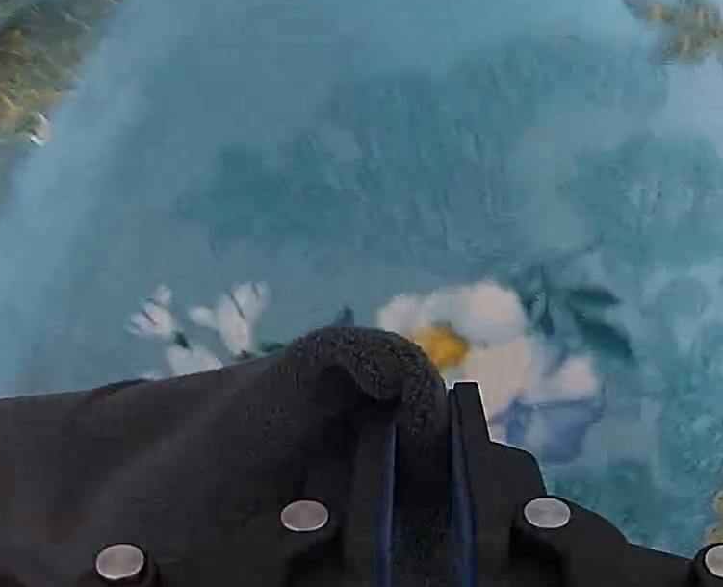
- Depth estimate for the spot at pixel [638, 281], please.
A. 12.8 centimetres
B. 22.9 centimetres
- B.
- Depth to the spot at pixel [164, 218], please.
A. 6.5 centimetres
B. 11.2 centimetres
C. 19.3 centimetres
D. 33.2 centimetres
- D.
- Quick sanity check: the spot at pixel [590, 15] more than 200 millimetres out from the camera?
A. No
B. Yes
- B.
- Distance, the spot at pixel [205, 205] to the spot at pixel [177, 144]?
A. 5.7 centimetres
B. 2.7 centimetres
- A.
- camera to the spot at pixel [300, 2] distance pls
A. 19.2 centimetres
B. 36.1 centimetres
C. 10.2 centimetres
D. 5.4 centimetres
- B.
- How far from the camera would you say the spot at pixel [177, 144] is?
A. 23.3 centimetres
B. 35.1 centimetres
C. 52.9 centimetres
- B.
